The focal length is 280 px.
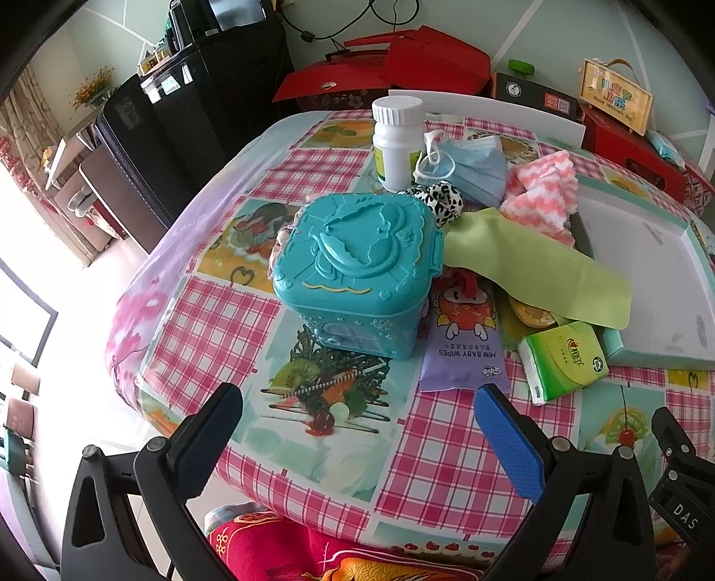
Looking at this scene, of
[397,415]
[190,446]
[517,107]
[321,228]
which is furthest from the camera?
[517,107]

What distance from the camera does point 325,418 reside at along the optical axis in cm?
17.2

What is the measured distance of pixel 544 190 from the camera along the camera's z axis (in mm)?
157

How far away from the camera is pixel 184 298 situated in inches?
9.69

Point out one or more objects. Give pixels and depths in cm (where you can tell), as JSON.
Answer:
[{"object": "teal plastic box", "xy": [358, 264], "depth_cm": 12.3}, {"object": "teal-rimmed white tray", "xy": [617, 349]}, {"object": "leopard-print scrunchie", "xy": [438, 197], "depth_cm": 19.7}, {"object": "green cloth", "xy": [532, 264], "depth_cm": 17.0}, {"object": "pink-white knit cloth", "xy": [541, 197], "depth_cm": 16.0}, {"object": "blue face mask", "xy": [478, 166], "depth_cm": 21.8}]

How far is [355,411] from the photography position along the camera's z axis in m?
0.172

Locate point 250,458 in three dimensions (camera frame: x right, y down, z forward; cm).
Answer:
(-7.3, 10.5, 16.0)

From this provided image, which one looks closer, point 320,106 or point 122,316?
point 122,316

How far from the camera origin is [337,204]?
0.503ft

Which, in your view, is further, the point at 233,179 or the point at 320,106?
the point at 320,106

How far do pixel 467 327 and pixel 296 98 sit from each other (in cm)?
77.4

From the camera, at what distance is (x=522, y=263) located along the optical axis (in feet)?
0.563

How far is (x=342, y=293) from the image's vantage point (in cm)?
12.3

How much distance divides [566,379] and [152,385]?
34.0 centimetres

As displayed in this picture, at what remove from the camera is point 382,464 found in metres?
0.149

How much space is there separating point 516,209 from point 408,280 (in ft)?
0.476

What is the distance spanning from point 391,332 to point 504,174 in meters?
0.216

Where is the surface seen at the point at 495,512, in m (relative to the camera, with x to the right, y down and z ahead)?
(0.085, 0.125, 0.116)
